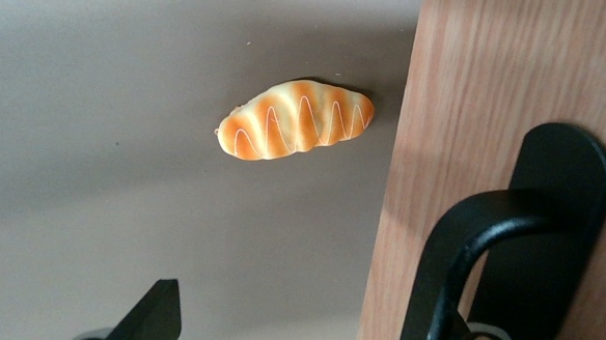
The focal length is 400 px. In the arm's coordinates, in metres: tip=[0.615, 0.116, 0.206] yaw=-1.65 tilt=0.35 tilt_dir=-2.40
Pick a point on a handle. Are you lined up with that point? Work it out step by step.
Handle: at (560, 182)
Spot straight below the gripper: (250, 119)
Offset right in the picture ≈ 0.069 m
Offset up in the picture ≈ 0.055 m (measured parallel to the ground, though from here the point appears below the landing spot)
Picture right, in the arm's axes = (cos(yaw), sin(yaw)) = (cos(-1.65), sin(-1.65)) = (-0.079, -0.997)
Picture up, in the arm's axes = (-sin(yaw), cos(yaw)) = (0.997, -0.079)
Move = offset right * picture right + offset up * picture up = 0.069 * (-0.079, -0.997) + 0.055 * (0.997, -0.079) = (0.049, -0.073) m
Target = tip + move = (0.615, 0.116) + (0.049, -0.073) = (0.664, 0.043) m
Length of the move = sqrt(0.049^2 + (-0.073)^2) = 0.088 m
Lined up (within 0.02 m)? 0.088 >= 0.02, so no
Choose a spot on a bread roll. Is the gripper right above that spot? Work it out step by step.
Bread roll: at (296, 118)
Spot straight below the gripper: (250, 119)
Offset right in the picture ≈ 0.036 m
Offset up in the picture ≈ -0.001 m
Picture right, in the arm's axes = (cos(yaw), sin(yaw)) = (cos(-1.65), sin(-1.65)) = (-0.079, -0.997)
Picture up, in the arm's axes = (-sin(yaw), cos(yaw)) = (0.997, -0.079)
Move = offset right * picture right + offset up * picture up = 0.036 * (-0.079, -0.997) + (-0.001) * (0.997, -0.079) = (-0.004, -0.036) m
Target = tip + move = (0.615, 0.116) + (-0.004, -0.036) = (0.611, 0.080) m
Length of the move = sqrt((-0.004)^2 + (-0.036)^2) = 0.036 m
Lined up (within 0.02 m)? 0.036 >= 0.02, so no
